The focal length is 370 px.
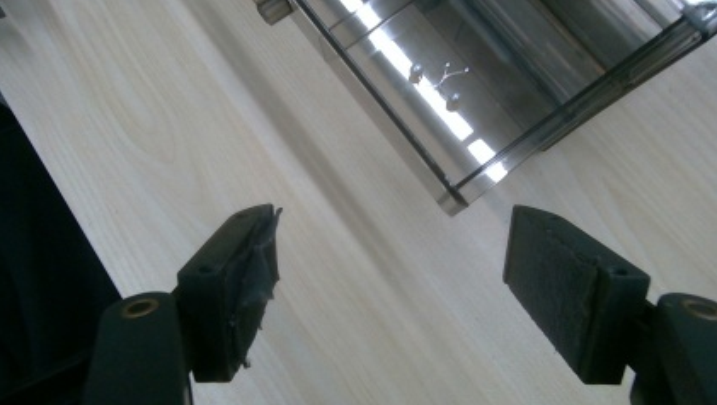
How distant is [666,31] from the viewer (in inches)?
4.45

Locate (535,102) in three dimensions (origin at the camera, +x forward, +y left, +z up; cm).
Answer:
(21.2, -10.2, 5.7)

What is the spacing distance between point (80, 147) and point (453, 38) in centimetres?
22.9

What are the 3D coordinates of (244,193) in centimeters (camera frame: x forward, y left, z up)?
(20.6, 6.4, 0.5)

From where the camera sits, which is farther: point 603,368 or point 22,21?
point 22,21

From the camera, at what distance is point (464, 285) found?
197 millimetres

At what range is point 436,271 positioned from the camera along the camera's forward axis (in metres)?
0.20

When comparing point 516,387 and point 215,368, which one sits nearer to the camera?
point 215,368

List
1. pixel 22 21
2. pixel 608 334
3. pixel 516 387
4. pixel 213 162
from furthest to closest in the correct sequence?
1. pixel 22 21
2. pixel 213 162
3. pixel 516 387
4. pixel 608 334

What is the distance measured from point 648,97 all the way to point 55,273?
0.40m

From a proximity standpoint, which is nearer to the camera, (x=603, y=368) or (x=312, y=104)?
(x=603, y=368)

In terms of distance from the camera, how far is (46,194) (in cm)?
26.9

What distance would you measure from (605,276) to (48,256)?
32.9 cm

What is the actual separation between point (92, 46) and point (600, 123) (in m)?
0.31

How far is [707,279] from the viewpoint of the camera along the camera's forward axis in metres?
0.20

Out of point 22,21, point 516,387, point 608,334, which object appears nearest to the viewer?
point 608,334

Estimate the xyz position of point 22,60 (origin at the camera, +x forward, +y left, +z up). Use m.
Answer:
(0.225, 0.205, 0.087)

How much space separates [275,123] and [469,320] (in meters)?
0.15

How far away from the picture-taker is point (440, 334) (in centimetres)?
19.3

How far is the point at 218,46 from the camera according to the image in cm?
22.3

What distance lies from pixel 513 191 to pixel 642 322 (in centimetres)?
14.5

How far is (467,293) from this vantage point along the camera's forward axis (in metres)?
0.20

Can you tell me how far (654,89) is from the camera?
21.3 cm
